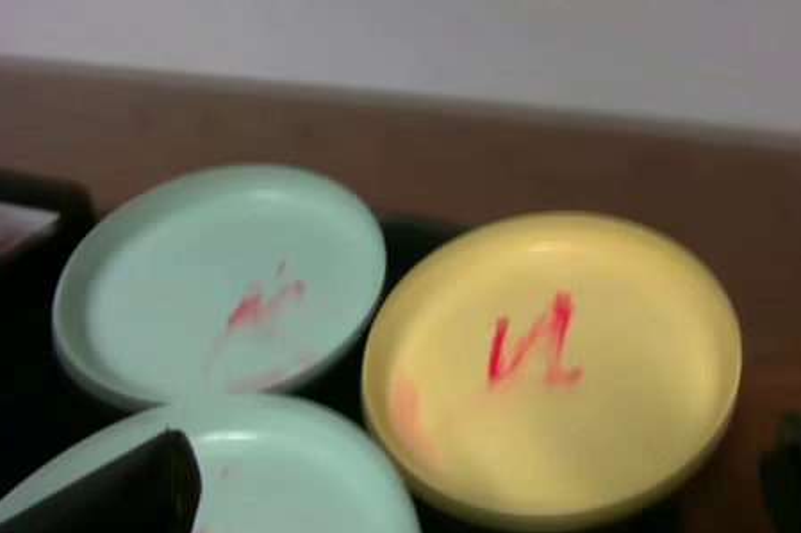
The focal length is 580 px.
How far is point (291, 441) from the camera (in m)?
0.27
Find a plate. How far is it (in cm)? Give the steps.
Pixel: (552, 353)
Edge pixels: (364, 372), (739, 372)
Apparent span = 739 - 364 = 375 px
Real span: about 17.7 cm
Distance from the camera = focal length * real span / apparent span = 580 * 17.7 / 375 = 27.4 cm
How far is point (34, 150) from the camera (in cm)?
54.5
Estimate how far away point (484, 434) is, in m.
0.28
